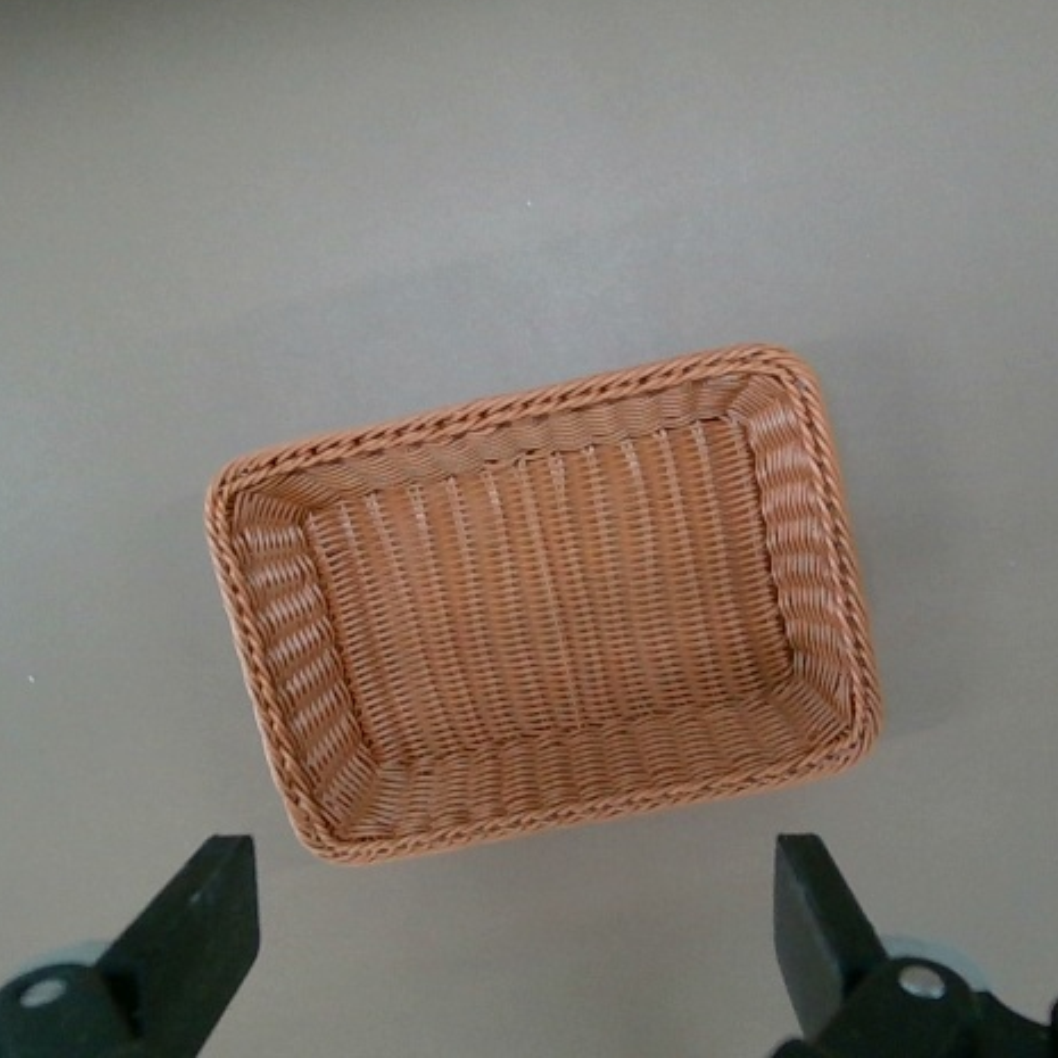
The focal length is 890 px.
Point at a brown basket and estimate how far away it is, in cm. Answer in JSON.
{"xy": [522, 410], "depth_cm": 47.2}
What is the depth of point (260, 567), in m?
0.507
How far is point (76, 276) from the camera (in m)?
0.531
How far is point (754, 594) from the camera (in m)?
0.538
